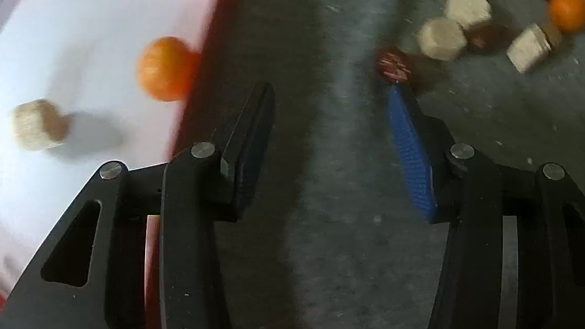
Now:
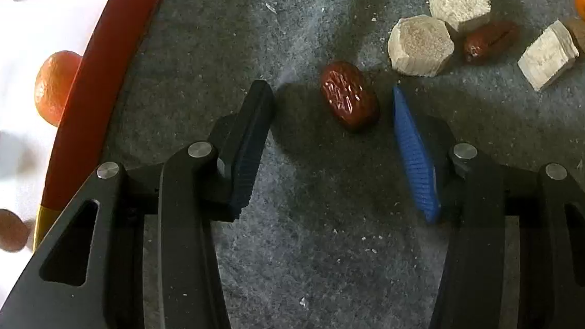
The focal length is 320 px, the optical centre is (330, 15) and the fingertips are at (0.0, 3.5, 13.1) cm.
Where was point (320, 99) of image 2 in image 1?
[377, 74]
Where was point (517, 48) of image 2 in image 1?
[506, 43]
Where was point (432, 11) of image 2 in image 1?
[449, 15]
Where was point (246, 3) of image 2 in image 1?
[314, 5]
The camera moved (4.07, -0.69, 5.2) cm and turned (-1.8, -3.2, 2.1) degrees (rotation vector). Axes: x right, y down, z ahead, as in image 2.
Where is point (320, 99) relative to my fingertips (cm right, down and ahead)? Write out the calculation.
Same point in image 1: (377, 74)
Lens distortion: small
Corrected for the turn = (377, 74) rotated by (1.8, 3.2, -2.1) degrees = (397, 62)
Parallax in x = 397 - 320 = 77 px
Pixels from centre = 397 - 330 = 67 px
Depth = (focal length * move right - pixels from centre * move ahead) / parallax = (320 * 4.07 - 67 * 5.2) / 77 = (1302.4 - 348.4) / 77 = 954 / 77 = 12.4 cm
Right of the camera = (x - centre x) * depth / focal length = (320 - 330) * 12.4 / 320 = -0.4 cm
Down from the camera = (y - centre y) * depth / focal length = (99 - 15) * 12.4 / 320 = 3.3 cm
Offset = (right, down, depth) - fingertips = (-0.4, 3.3, 12.4) - (0.0, 3.5, 13.1) = (-0.4, -0.2, -0.7) cm
Between the fingers? yes
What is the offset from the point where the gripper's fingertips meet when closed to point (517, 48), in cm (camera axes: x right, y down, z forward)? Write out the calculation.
Same point in image 1: (506, 43)
Lens distortion: significant, but it mostly cancels in the depth
Corrected for the turn = (506, 43) rotated by (1.8, 3.2, -2.1) degrees = (530, 27)
Parallax in y = 27 - 48 = -21 px
Pixels from centre = 27 - 15 = 12 px
Depth = (focal length * move down - pixels from centre * move ahead) / parallax = (320 * (-0.69) - 12 * 5.2) / (-21) = (-220.8 - 62.4) / (-21) = -283.2 / (-21) = 13.5 cm
Right of the camera: about 9.0 cm
Down from the camera: about 1.6 cm
Offset = (right, down, depth) - fingertips = (9.0, 1.6, 13.5) - (0.0, 3.5, 13.1) = (9.0, -1.9, 0.4) cm
Between the fingers? no
